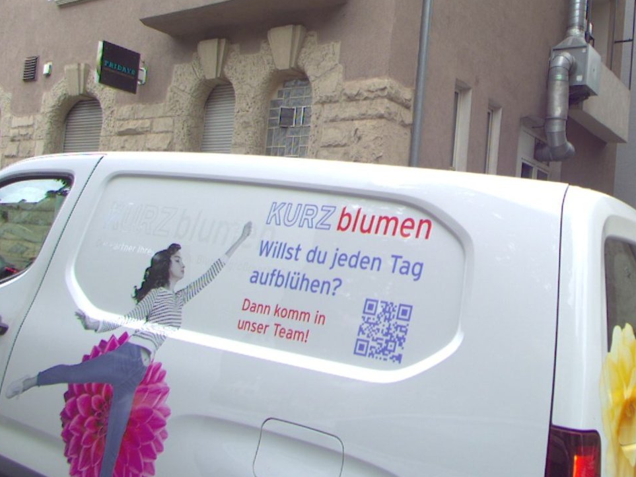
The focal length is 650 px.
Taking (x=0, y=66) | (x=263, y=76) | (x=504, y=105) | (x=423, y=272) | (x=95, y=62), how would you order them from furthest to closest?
(x=0, y=66), (x=95, y=62), (x=504, y=105), (x=263, y=76), (x=423, y=272)

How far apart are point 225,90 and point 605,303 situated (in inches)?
356

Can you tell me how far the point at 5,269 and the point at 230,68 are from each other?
21.9ft

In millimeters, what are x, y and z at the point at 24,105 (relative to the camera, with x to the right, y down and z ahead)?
(-5351, -2384, 13255)

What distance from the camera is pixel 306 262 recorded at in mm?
1912

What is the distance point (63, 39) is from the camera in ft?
41.2

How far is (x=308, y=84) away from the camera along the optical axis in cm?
880

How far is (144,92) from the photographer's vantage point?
426 inches

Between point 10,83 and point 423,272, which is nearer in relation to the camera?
point 423,272

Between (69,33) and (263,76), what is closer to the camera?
(263,76)

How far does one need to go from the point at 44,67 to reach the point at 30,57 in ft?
2.01

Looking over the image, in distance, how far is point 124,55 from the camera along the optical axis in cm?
1065

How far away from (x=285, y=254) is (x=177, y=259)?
0.45 metres

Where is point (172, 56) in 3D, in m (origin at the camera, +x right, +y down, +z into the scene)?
(-2.16, -2.67, 10.46)

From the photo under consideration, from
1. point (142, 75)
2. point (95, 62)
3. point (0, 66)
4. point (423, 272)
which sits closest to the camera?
point (423, 272)

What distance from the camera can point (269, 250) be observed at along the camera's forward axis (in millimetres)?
2079

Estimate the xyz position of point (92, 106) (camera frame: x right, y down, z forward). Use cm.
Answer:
(-387, -222, 1229)

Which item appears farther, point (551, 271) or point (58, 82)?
point (58, 82)

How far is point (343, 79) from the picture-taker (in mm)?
8060

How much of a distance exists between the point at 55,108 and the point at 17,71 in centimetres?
159

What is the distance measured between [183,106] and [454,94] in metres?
4.08

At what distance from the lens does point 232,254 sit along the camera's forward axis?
86.2 inches

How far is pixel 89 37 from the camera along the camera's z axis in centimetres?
1199
